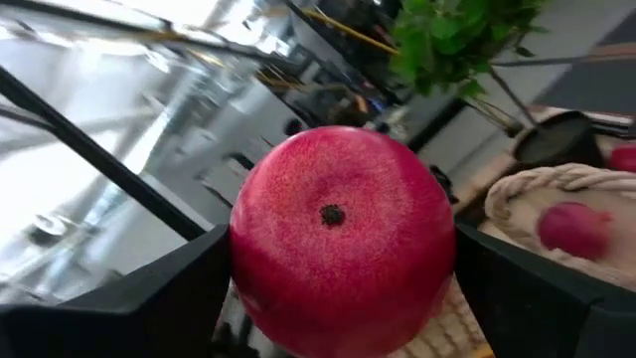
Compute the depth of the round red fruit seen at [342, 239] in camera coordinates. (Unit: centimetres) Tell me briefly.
From the viewpoint of this photo, the round red fruit seen at [342, 239] is 8.6cm away.
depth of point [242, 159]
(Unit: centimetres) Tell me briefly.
Point [242, 159] is at a depth of 500.8cm.
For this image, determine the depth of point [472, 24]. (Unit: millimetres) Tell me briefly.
In camera coordinates, point [472, 24] has a depth of 405mm.
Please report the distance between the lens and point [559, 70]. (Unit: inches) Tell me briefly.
The z-distance from the camera to point [559, 70] is 101.7in.
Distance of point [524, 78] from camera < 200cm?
Nope
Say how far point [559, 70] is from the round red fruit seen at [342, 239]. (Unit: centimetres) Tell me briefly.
The 3D distance between point [559, 70] and the round red fruit seen at [342, 239] comes to 331.2cm.
